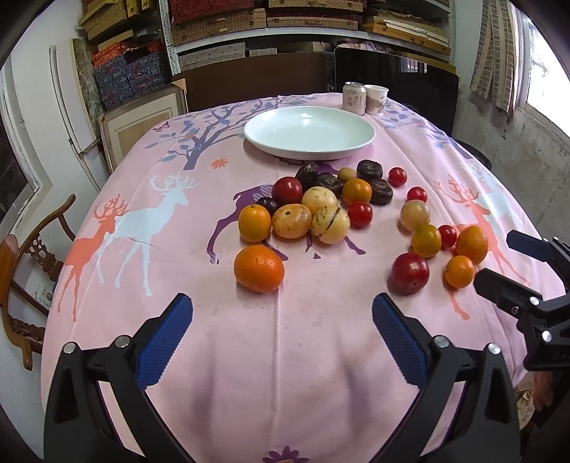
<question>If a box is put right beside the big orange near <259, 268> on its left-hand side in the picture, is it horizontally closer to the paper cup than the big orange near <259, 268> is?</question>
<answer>no</answer>
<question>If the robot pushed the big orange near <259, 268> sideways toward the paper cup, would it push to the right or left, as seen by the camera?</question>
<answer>right</answer>
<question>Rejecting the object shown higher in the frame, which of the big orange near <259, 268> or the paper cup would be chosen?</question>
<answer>the big orange</answer>
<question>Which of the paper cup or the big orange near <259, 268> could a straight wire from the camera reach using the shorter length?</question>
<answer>the big orange</answer>
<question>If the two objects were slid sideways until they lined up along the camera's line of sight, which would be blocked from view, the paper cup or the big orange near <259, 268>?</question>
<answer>the paper cup</answer>
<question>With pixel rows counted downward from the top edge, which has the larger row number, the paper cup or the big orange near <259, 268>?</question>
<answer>the big orange</answer>
